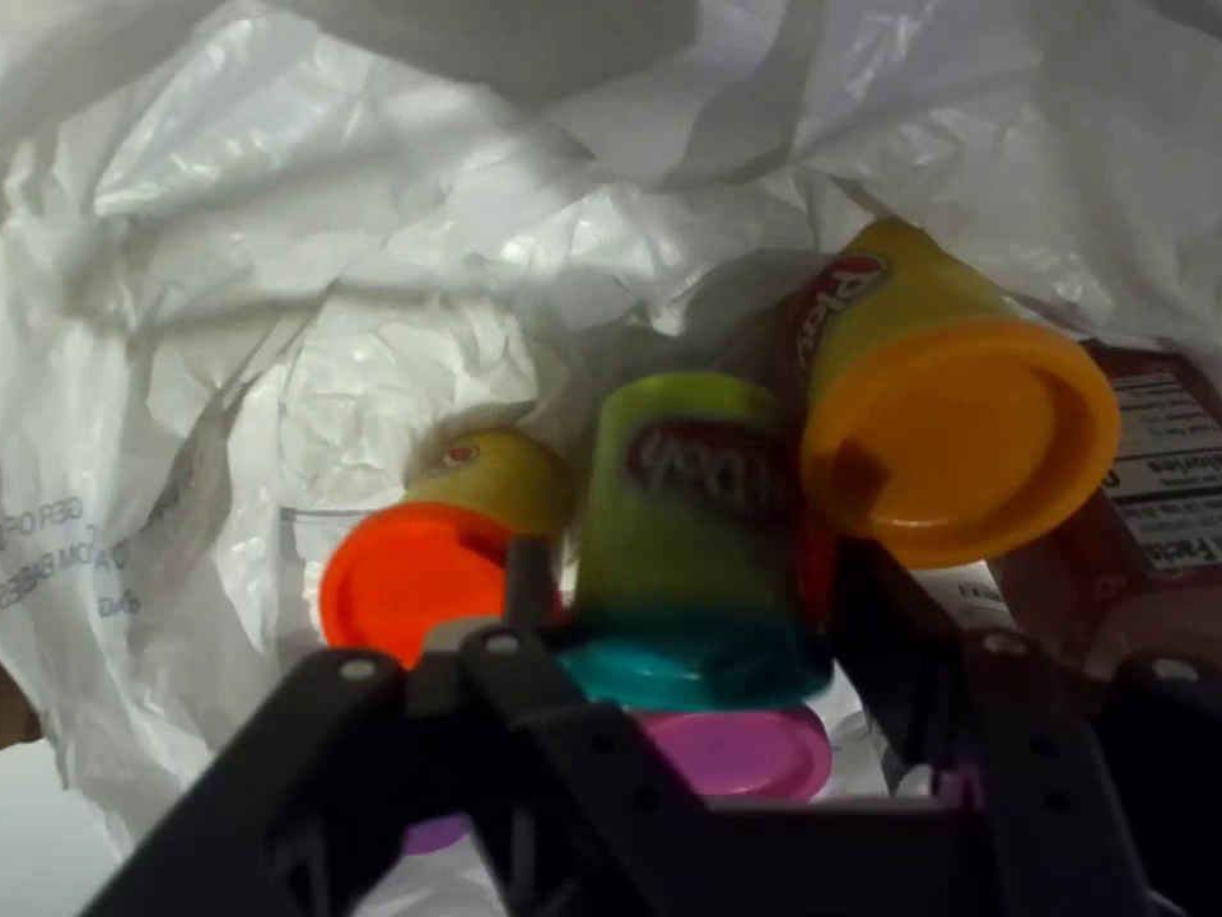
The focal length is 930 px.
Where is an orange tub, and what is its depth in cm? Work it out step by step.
Pixel: (961, 441)
Edge pixels: (796, 323), (1067, 517)
Size in the image = sqrt((1067 - 796)**2 + (517 - 323)**2) = 333 px
Real size ~ 6.0 cm
Distance = focal length * real size / size in the image = 930 * 6.0 / 333 = 16.8 cm
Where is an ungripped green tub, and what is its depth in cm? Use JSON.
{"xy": [689, 524], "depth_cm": 16.2}
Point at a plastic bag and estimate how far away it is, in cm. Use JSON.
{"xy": [399, 212], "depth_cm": 17.1}
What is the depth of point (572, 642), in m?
0.155
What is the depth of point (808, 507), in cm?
17.2
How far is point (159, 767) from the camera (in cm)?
23.2
